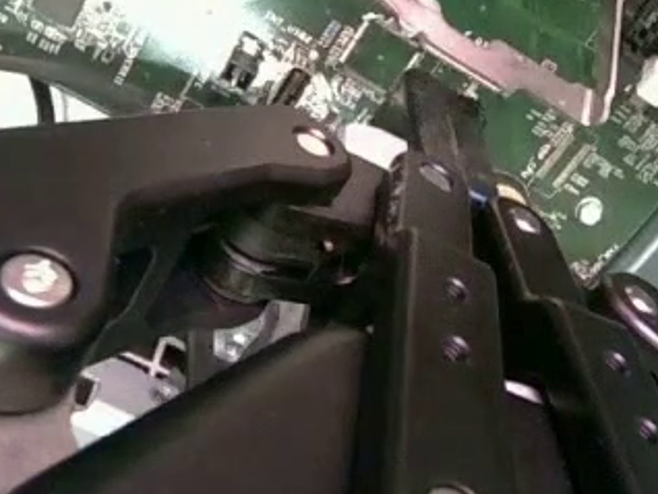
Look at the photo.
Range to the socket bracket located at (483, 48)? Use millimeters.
That's 203 mm.
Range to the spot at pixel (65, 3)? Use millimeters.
Roughly 201 mm from the viewpoint.
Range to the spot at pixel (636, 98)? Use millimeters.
Estimated at 209 mm.
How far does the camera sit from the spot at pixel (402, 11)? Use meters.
0.199 m or so.
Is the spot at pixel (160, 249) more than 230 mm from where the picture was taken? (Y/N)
N.
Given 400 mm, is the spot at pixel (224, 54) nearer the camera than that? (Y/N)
Y.
